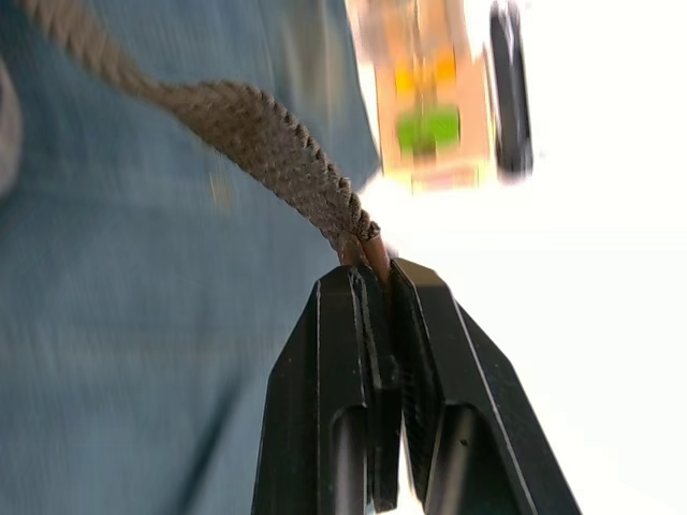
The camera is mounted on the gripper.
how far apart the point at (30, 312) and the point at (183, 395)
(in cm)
About 9 cm, straight-line.

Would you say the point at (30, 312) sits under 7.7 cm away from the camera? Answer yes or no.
no

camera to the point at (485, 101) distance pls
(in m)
0.50 m or so.

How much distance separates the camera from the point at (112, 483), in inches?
I'd say 7 in.

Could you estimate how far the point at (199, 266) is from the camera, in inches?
The depth is 9 in.

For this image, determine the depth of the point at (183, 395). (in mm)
It's roughly 219 mm from the lens.

